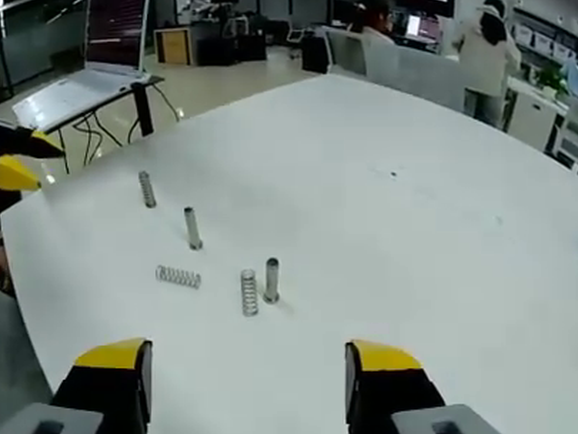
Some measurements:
From the camera's viewpoint, the farther of the spot at pixel column 331, row 160 and the spot at pixel column 423, row 47 is the spot at pixel column 423, row 47.
The camera is separated from the spot at pixel column 401, row 112 by 0.806 metres.
The distance of the spot at pixel column 423, row 47 from the spot at pixel column 250, row 12 is about 3.417 metres.
Along the camera's viewing axis, the spot at pixel column 250, row 12 is 4.531 metres out.
Seen from the camera, the spot at pixel column 391, row 269 lies at a depth of 0.352 metres.
The distance separating the spot at pixel column 331, row 160 and the spot at pixel column 124, row 77 is roughly 0.439 metres.
The camera sees the spot at pixel column 200, row 83 at a depth of 3.596 metres.
The z-distance from the camera to the spot at pixel column 124, row 77 is 0.490 metres.
